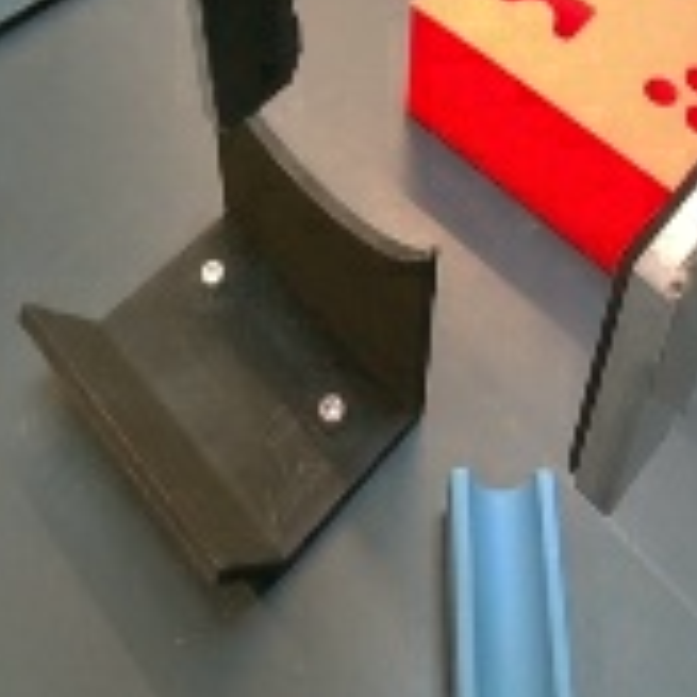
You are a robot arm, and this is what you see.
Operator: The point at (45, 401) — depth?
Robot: approx. 34.6 cm
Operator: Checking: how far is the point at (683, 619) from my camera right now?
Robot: approx. 29.9 cm
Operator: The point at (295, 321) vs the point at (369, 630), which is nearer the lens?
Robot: the point at (369, 630)
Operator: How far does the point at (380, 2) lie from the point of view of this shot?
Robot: approx. 47.2 cm
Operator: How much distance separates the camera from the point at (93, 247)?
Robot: approx. 38.7 cm
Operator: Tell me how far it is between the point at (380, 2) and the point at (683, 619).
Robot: approx. 30.0 cm
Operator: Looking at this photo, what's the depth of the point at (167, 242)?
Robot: approx. 38.8 cm
